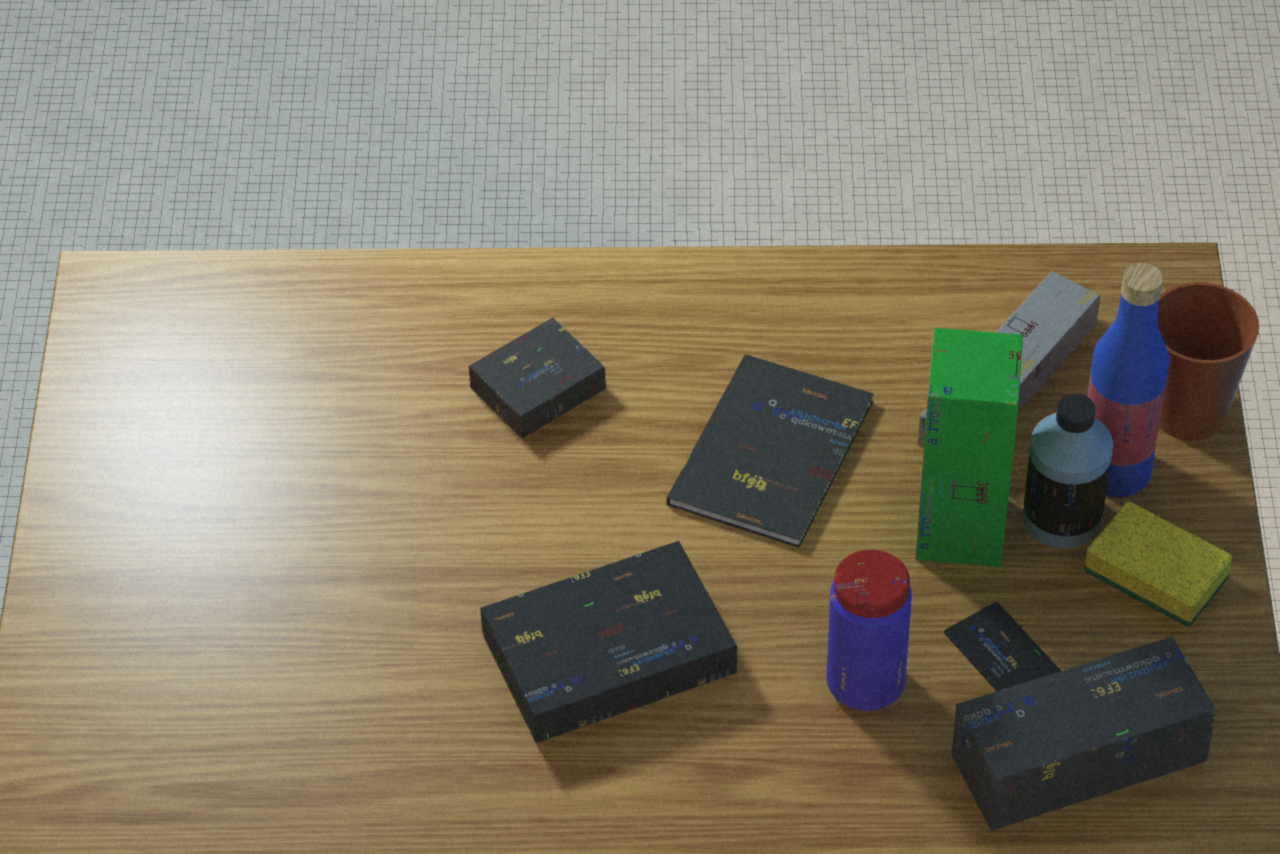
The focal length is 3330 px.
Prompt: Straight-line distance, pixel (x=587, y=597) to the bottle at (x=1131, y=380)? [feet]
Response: It's about 1.5 feet.

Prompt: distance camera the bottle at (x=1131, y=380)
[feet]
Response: Depth: 8.6 feet.

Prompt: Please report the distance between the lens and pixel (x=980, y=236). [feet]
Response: Roughly 13.4 feet from the viewpoint.

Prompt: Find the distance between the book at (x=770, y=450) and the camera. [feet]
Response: Around 9.0 feet.

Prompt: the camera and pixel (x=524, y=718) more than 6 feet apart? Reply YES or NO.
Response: YES.

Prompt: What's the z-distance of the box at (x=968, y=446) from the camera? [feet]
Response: Depth: 8.4 feet.

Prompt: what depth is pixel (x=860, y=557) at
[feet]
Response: About 8.2 feet.

